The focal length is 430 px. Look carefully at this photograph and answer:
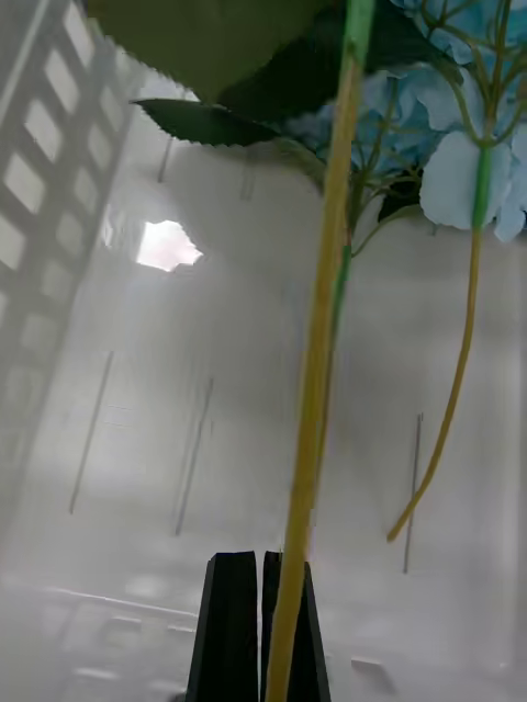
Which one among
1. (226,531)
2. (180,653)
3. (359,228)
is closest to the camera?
(180,653)

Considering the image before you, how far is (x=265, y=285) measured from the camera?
232 mm

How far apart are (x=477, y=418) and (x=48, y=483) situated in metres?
0.215

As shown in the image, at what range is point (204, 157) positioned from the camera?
0.251 m

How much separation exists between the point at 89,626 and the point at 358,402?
154 millimetres

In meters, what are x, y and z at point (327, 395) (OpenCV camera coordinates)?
(0.034, 0.023, 0.220)

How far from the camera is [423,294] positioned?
237 mm

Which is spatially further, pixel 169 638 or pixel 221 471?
pixel 221 471

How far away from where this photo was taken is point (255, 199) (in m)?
0.245

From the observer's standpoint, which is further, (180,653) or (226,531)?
(226,531)

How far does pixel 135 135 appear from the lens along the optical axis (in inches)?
9.92

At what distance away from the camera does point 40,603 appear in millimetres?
173

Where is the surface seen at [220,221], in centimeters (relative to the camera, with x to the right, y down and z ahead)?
(-2.3, -7.3, 24.1)

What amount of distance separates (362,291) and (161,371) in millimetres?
115

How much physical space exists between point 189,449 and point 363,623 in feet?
0.368

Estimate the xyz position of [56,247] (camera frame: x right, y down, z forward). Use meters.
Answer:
(-0.102, -0.052, 0.213)

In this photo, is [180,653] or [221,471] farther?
[221,471]

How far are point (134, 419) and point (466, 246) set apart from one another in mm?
206

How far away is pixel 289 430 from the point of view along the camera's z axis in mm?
214

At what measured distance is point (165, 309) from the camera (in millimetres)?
226

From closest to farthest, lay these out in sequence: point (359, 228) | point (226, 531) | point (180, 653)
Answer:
point (180, 653) → point (226, 531) → point (359, 228)

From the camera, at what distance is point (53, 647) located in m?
0.162

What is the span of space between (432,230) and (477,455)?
5.02 inches
